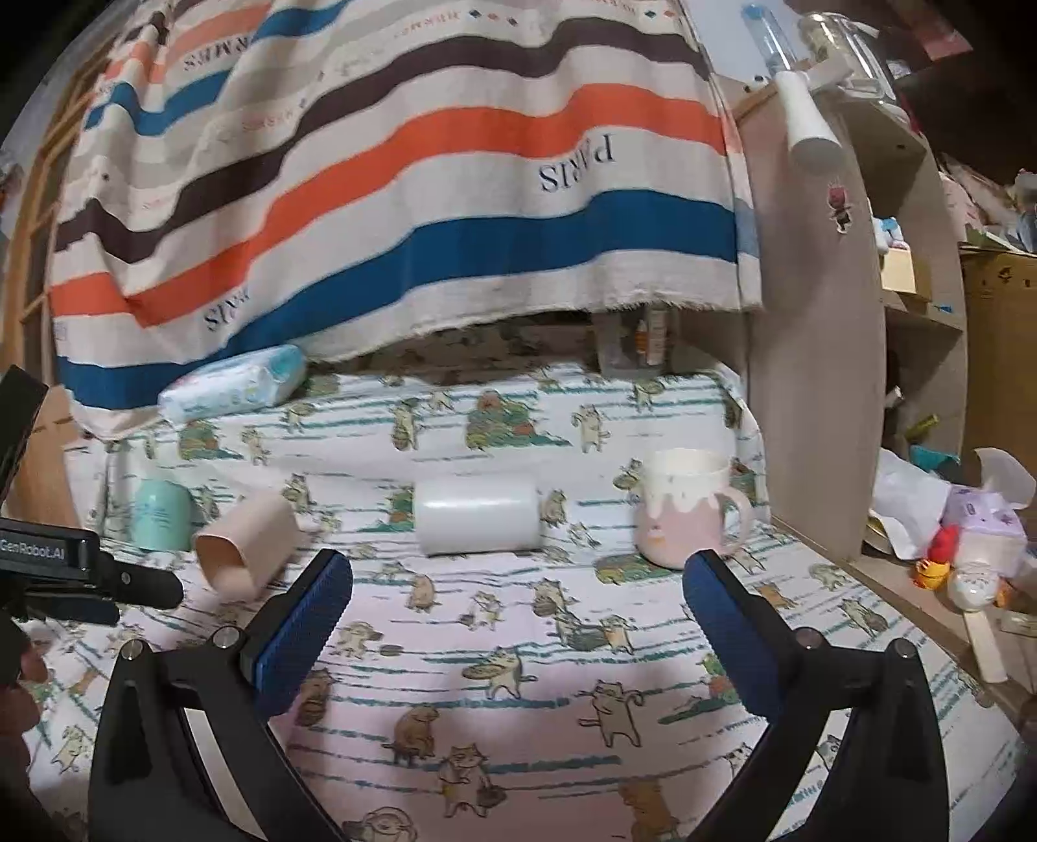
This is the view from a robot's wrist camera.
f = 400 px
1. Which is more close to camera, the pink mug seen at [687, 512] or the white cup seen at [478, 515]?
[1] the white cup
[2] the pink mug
2
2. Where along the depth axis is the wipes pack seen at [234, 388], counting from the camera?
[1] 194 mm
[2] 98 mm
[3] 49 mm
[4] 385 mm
4
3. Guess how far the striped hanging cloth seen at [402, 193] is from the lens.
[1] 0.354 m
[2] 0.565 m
1
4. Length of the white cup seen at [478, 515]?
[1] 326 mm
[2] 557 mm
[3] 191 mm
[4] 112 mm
4
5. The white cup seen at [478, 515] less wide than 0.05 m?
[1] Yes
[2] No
2
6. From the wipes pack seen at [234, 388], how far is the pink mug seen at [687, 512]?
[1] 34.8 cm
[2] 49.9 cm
2
